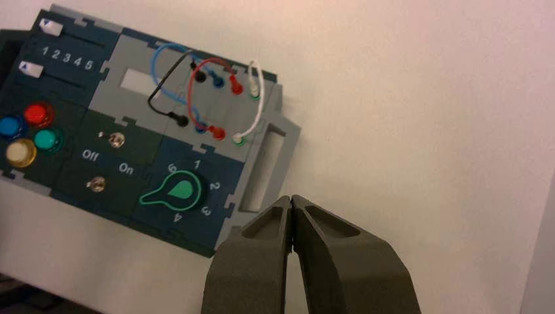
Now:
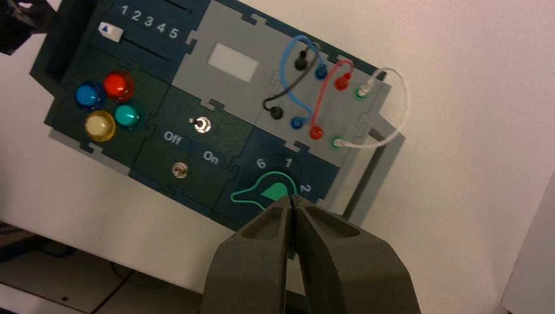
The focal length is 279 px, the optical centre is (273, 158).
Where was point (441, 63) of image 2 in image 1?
[424, 115]
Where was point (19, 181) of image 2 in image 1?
[16, 227]
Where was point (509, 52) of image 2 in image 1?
[484, 105]
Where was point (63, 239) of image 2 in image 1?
[53, 288]
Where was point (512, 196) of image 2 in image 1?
[506, 241]
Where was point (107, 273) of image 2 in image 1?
out of view
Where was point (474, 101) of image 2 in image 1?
[458, 148]
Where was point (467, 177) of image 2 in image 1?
[459, 222]
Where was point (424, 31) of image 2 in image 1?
[407, 87]
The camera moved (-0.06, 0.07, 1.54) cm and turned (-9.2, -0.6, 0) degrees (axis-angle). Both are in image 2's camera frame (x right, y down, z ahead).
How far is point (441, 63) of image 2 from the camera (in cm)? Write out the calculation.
In image 1: (424, 115)
Lens distortion: small
With the camera's turn undone = (424, 115) rotated by (9.2, 0.6, 0) degrees = (434, 67)
Disparity in x = 434 − 441 = -7 px, too small to triangulate
Estimated depth ≈ 35.9 cm
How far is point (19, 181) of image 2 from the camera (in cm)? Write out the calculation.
In image 1: (16, 227)
Lens distortion: small
With the camera's turn undone = (16, 227) rotated by (9.2, 0.6, 0) degrees = (28, 180)
Disparity in x = 28 − 19 = 9 px, too small to triangulate
Estimated depth ≈ 39.2 cm
